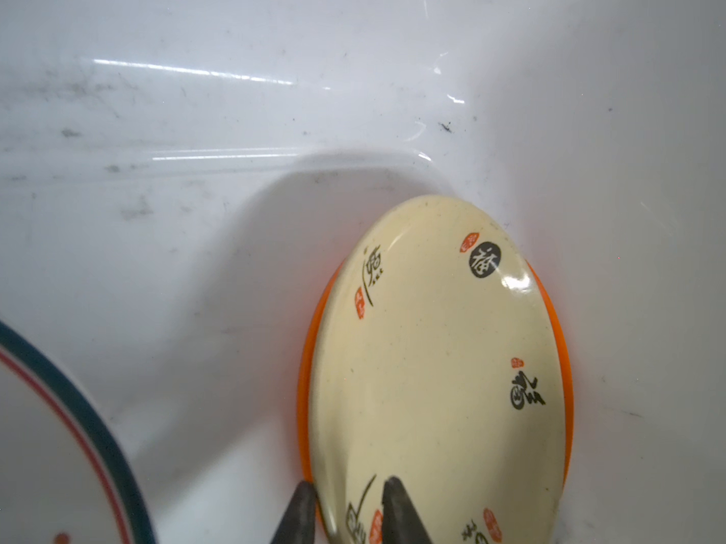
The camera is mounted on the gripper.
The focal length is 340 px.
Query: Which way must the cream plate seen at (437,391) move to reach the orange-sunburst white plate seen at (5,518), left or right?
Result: Left.
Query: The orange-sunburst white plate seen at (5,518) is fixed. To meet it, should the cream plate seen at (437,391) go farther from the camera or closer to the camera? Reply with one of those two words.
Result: Closer.
